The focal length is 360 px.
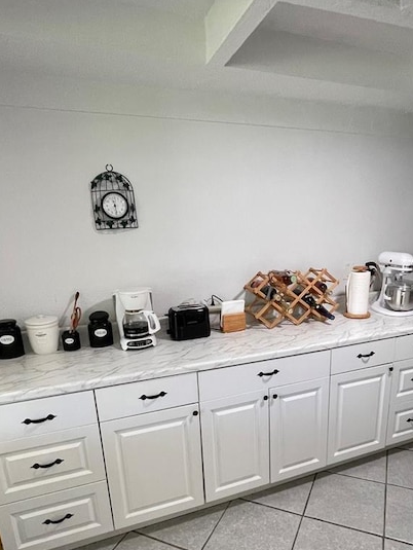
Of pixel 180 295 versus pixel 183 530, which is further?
pixel 180 295

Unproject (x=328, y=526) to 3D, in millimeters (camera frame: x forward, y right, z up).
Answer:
(1682, 640, -1330)

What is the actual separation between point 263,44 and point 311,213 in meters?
1.02

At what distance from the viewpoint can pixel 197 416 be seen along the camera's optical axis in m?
1.74

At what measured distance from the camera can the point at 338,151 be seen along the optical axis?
259 centimetres

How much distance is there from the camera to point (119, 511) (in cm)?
168

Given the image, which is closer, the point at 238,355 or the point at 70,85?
the point at 238,355

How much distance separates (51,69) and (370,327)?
85.0 inches

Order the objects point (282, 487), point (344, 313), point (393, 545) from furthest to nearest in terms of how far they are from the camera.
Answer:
point (344, 313) → point (282, 487) → point (393, 545)

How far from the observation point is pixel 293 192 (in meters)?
2.52

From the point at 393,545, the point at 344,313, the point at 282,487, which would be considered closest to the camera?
the point at 393,545

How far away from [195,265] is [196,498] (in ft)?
4.43

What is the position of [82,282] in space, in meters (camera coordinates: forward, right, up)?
(2.17, -0.69, -0.06)

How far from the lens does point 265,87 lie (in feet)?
7.27

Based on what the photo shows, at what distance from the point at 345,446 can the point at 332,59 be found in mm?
2222

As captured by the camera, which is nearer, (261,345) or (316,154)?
(261,345)

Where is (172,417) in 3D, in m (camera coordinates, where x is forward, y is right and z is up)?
(1.70, -0.16, -0.70)

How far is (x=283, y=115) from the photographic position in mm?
2442

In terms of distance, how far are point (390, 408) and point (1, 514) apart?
2176 mm

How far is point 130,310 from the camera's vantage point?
6.58 feet

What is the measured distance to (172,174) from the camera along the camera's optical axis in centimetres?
227

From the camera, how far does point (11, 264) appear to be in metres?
2.07

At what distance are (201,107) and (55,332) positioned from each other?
4.97 feet
